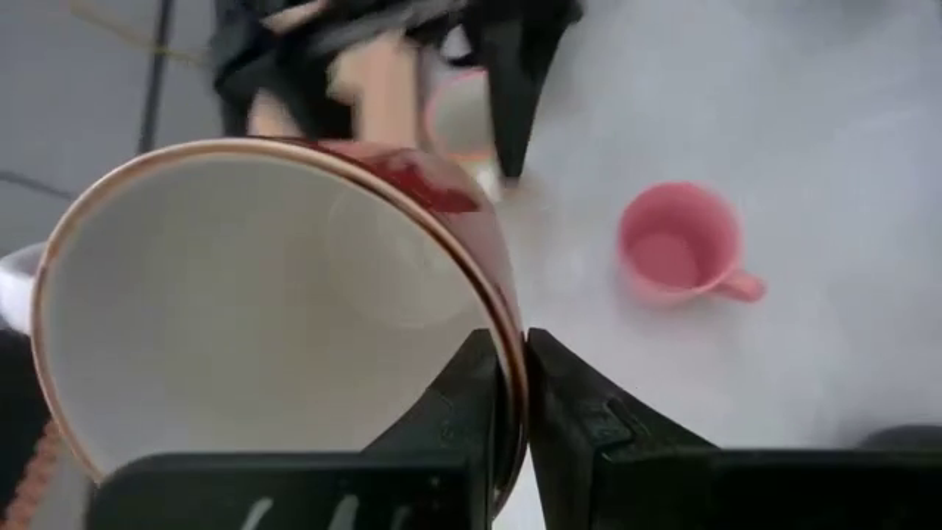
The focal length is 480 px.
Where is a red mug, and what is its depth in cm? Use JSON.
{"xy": [679, 228], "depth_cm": 41.9}
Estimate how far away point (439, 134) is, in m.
0.435
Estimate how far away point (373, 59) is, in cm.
53.3
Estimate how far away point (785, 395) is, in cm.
39.4
